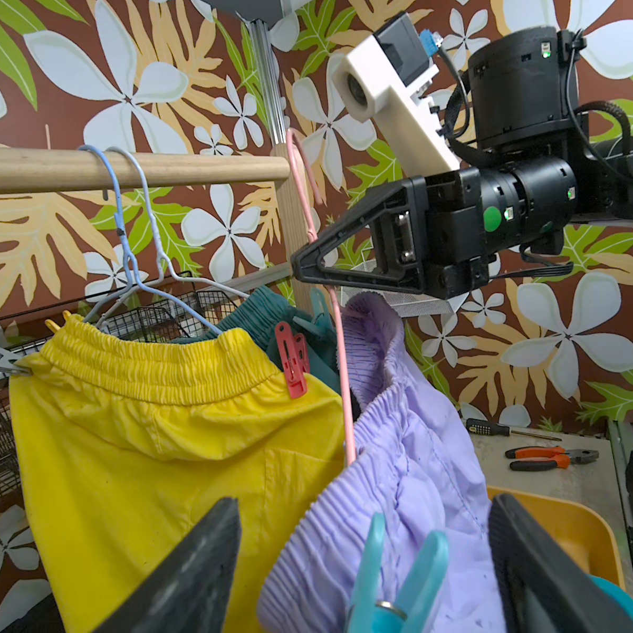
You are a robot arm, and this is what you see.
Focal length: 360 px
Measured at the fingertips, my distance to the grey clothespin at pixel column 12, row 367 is 0.450 metres.
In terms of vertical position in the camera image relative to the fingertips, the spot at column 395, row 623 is further down.
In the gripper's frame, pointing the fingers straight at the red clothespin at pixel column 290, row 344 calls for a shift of 0.057 metres left and 0.050 metres down.
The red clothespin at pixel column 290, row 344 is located 0.180 metres from the end effector's fingertips.
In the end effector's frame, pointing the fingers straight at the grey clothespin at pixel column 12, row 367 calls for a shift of 0.362 metres left and 0.122 metres down.
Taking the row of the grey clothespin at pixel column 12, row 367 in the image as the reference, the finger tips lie below it.
